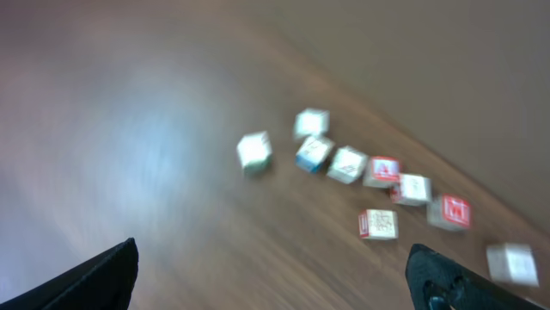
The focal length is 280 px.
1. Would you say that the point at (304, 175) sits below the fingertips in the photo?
Nope.
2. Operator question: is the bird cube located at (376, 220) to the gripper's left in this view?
Nope.
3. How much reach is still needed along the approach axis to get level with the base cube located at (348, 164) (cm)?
23.0
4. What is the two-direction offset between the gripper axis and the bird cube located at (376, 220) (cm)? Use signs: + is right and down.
(11.5, 12.4)
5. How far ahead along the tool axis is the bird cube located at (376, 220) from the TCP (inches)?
7.1
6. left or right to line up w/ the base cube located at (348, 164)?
right
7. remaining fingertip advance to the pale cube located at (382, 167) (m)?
0.227
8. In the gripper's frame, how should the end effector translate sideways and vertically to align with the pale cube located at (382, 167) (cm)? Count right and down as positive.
(13.1, 8.3)
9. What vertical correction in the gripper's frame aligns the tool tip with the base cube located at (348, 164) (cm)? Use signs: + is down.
8.0
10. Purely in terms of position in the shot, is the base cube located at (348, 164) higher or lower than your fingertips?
Higher.
